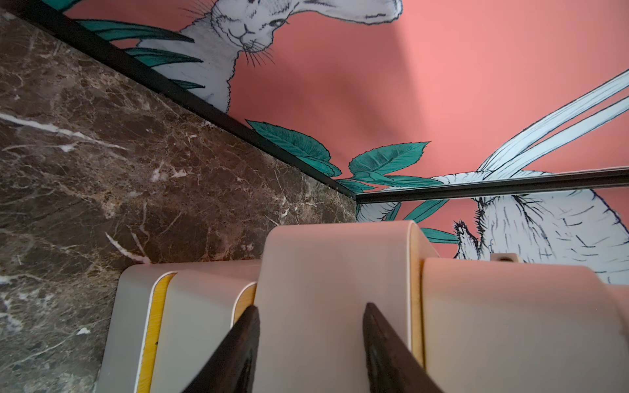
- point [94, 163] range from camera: 228 millimetres
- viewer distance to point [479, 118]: 376 millimetres
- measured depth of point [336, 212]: 645 millimetres
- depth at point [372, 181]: 685 millimetres
